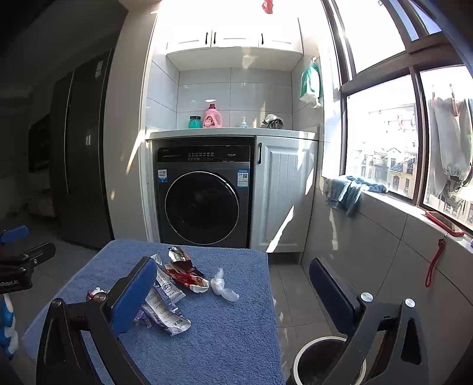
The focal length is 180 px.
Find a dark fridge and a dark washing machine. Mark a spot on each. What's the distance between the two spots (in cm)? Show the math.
Dark fridge: pixel (79, 201), depth ≈ 115.8 cm
Dark washing machine: pixel (204, 183), depth ≈ 108.4 cm
Difference in the image plane ≈ 116.0 cm
Depth difference = 115.8 - 108.4 = 7.4 cm
Straight-line distance = sqrt(difference in the image plane^2 + depth difference^2) = sqrt(116.0^2 + 7.4^2) = 116.2 cm
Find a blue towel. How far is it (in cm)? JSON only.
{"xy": [229, 344], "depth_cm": 27.7}
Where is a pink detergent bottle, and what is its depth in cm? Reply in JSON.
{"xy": [212, 119], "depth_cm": 148.9}
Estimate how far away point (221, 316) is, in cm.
34.6
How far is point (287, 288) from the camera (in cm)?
106.1
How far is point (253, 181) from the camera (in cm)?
111.7
